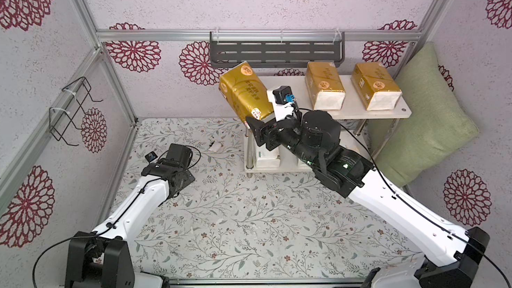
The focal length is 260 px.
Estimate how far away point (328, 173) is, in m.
0.49
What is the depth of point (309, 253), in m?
0.85
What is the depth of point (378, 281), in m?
0.63
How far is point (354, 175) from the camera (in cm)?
47.8
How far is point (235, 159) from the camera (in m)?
1.09
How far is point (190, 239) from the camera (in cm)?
87.8
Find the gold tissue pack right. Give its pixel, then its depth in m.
(377, 90), 0.722 m
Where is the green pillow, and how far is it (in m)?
(439, 123), 0.741 m
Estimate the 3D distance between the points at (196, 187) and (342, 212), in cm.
55.4
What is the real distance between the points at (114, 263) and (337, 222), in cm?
74.1
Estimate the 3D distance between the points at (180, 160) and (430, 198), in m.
0.89
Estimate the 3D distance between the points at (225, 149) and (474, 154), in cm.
84.3
